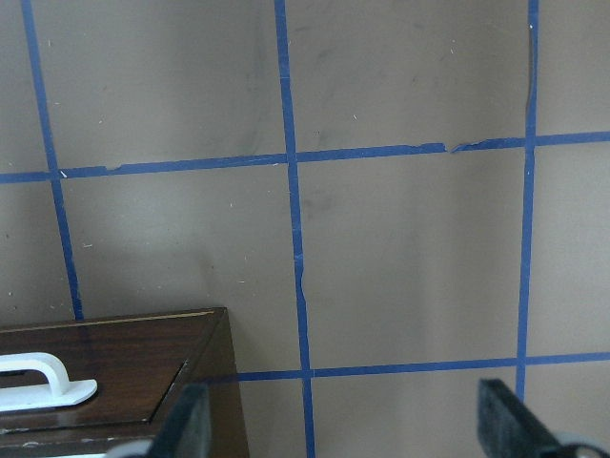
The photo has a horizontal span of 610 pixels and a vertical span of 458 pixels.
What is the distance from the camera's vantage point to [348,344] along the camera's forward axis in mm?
491

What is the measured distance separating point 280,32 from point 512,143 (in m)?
0.25

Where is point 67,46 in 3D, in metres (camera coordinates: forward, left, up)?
(0.429, 0.232, 0.179)

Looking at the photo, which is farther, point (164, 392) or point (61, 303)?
point (61, 303)

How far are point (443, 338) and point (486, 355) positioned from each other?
0.173 ft

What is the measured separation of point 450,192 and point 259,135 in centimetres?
20.2

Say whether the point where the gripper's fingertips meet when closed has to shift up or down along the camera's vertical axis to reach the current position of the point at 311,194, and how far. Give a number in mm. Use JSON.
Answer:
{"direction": "up", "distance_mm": 95}

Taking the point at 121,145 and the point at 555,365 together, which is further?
the point at 555,365

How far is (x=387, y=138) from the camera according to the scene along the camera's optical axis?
1.454ft

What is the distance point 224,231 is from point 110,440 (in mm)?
233

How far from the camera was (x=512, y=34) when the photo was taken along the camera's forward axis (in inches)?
16.58

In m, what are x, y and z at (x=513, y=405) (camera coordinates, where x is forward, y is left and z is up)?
(0.124, -0.058, -0.049)

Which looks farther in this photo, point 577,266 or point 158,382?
point 577,266

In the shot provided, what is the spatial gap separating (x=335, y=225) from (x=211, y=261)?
13.7 centimetres

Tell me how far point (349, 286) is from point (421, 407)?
16.9 centimetres

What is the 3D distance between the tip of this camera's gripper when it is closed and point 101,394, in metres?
0.24

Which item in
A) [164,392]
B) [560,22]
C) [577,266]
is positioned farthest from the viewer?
[577,266]

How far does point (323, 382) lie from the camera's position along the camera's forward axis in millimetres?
501

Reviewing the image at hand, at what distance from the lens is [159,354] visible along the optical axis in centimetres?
38.6

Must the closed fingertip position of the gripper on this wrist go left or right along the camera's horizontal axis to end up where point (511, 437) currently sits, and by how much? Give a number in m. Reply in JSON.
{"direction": "right", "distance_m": 0.044}

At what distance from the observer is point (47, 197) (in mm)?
460

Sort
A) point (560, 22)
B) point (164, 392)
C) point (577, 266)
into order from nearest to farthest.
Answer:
point (164, 392)
point (560, 22)
point (577, 266)

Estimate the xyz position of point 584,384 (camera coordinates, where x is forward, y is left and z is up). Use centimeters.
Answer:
(49.7, -31.4, -17.3)

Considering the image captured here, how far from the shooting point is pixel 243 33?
0.42m

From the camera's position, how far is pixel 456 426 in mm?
511

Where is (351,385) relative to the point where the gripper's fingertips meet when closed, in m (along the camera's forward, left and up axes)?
(0.341, -0.039, -0.117)

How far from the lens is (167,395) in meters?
0.32
